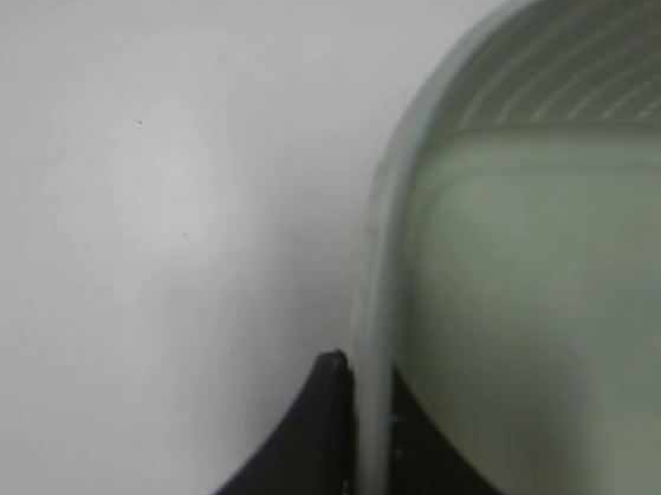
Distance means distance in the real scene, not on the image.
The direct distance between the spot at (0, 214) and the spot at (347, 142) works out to 15.4 centimetres.
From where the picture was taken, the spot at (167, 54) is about 26.0 centimetres away.
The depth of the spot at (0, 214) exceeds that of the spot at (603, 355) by 3.8 centimetres.
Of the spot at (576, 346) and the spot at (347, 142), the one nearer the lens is the spot at (576, 346).
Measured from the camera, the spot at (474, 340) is 20.5 centimetres away.
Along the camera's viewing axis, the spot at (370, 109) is 28.1 centimetres out.
